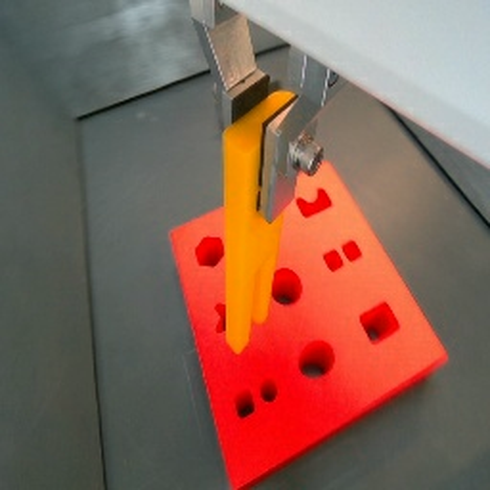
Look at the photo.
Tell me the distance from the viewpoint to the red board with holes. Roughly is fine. 0.30 m
